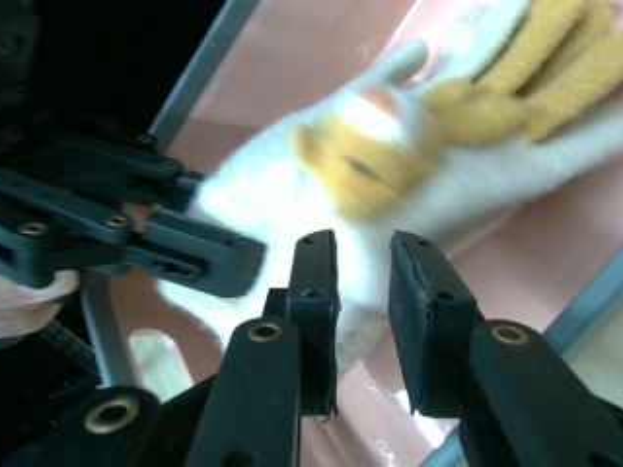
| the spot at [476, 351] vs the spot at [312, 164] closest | the spot at [476, 351] |
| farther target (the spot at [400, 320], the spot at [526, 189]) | the spot at [526, 189] |
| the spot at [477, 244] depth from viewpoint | 18.1 centimetres |
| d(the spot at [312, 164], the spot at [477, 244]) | 8.9 centimetres |
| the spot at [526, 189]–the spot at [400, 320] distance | 8.7 centimetres |
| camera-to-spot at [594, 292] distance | 7.4 centimetres |
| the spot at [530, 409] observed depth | 5.1 centimetres |
